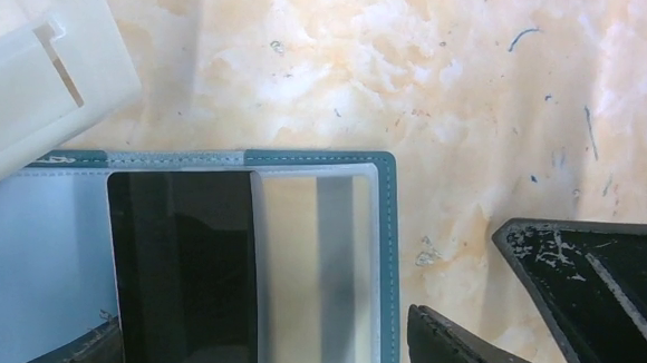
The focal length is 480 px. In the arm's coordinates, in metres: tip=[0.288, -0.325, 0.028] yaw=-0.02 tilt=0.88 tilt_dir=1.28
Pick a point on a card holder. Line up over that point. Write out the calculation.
Card holder: pixel (3, 287)
Going straight down, the gripper lands at: (262, 310)
Gap right in the picture ~ -0.078 m
Gap up in the picture ~ 0.010 m
Picture right, in the arm's axes = (cos(yaw), sin(yaw)) = (cos(-0.02), sin(-0.02)) = (1.000, -0.020)
Picture up, in the arm's axes = (-sin(yaw), cos(yaw)) = (0.020, 1.000)
Move = gap right * picture right + gap up * picture up = -0.078 * (1.000, -0.020) + 0.010 * (0.020, 1.000) = (-0.078, 0.012) m
Goal = tip + move = (0.288, -0.325) + (-0.078, 0.012) = (0.210, -0.313) m
Distance to move = sqrt((-0.078)**2 + 0.012**2) = 0.079 m
Lined up before moving (within 0.02 m)? 0.079 >= 0.02, so no
